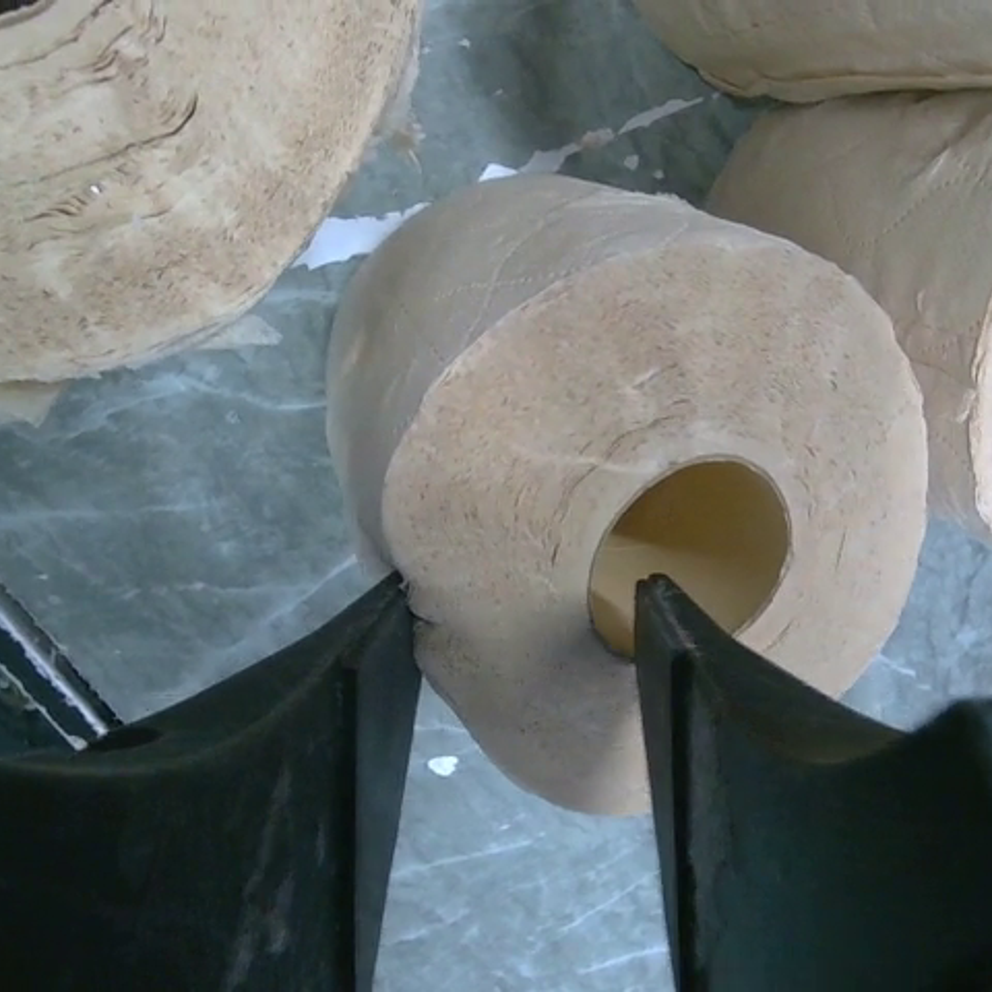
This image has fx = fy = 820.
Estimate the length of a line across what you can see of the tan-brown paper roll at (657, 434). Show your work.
Real size ~ 8.7 cm
Edges: (407, 586), (872, 305)
Apparent size = sqrt((872 - 407)**2 + (586 - 305)**2) = 543 px
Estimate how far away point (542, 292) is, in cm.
11.2
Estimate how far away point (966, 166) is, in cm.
15.0
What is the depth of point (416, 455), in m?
0.118
